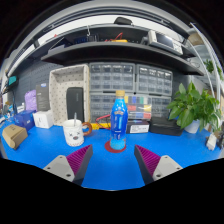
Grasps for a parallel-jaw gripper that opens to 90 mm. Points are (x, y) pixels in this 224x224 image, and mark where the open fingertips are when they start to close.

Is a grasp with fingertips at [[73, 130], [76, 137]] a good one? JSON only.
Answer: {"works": true}

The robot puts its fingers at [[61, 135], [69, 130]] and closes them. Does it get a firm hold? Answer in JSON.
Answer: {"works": true}

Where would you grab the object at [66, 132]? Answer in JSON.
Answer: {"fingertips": [[63, 134], [84, 129]]}

